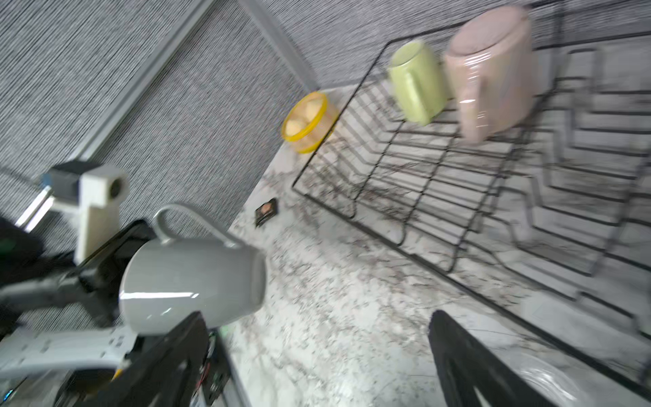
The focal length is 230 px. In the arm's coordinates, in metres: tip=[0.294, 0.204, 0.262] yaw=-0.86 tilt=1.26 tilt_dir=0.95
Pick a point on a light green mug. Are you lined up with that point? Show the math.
Light green mug: pixel (417, 77)
Spot straight below the gripper: (455, 380)
Error right in the image ≈ 0.097 m (measured parallel to the ground, though from here the point appears left of the landing spot)
Error up in the image ≈ 0.340 m
Image right, in the arm's axes = (cos(yaw), sin(yaw)) = (cos(-0.86), sin(-0.86)) = (0.652, -0.758)
Image up, in the arm's axes = (-sin(yaw), cos(yaw)) = (0.758, 0.652)
Move = error right · image right + error up · image up = 0.097 · (0.652, -0.758) + 0.340 · (0.758, 0.652) = (0.321, 0.148) m
Target = tip + move = (0.294, 0.204) + (0.321, 0.148) = (0.615, 0.352) m
Length of the move = √(0.321² + 0.148²) = 0.353 m
Lined up (within 0.02 m)? 0.353 ≥ 0.02, so no
